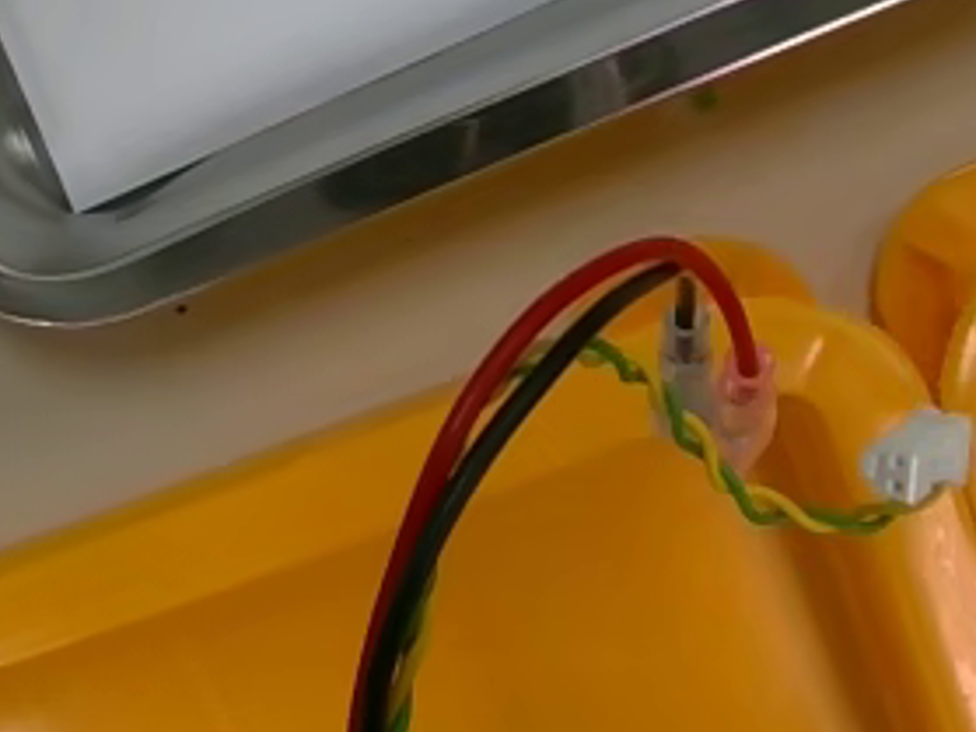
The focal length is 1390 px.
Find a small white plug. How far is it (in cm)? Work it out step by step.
Pixel: (921, 457)
Endpoints: (870, 480), (971, 433)
Apparent span = sqrt((971 - 870)**2 + (480 - 433)**2) = 111 px
True span ~ 1.6 cm
Distance = focal length * true span / apparent span = 1390 * 1.6 / 111 = 20.0 cm
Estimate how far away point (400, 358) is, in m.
0.280
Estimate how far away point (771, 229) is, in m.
0.265
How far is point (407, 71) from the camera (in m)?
0.257
